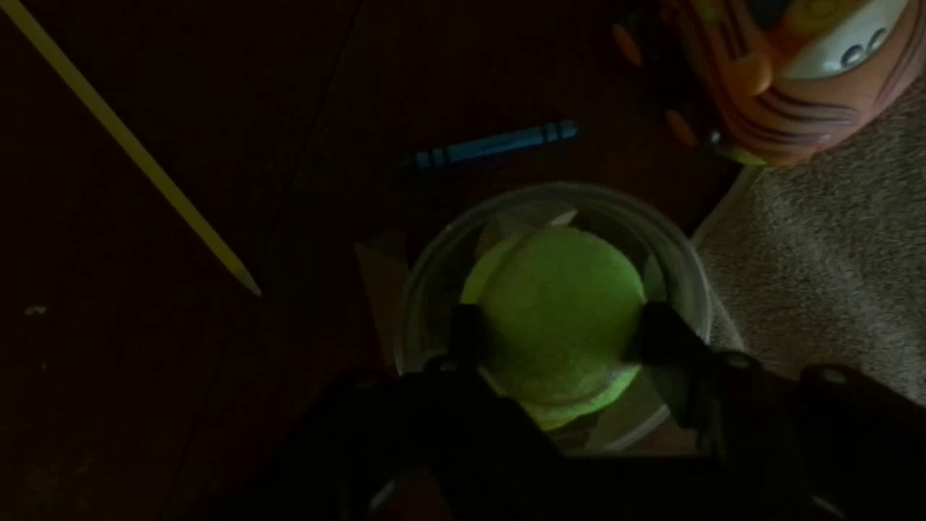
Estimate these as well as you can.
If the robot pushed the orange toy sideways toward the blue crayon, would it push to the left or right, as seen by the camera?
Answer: left
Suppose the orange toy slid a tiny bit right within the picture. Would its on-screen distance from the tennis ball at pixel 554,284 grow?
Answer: yes
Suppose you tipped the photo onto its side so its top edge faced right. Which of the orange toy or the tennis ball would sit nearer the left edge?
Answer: the tennis ball
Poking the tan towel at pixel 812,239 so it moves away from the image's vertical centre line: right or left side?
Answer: left
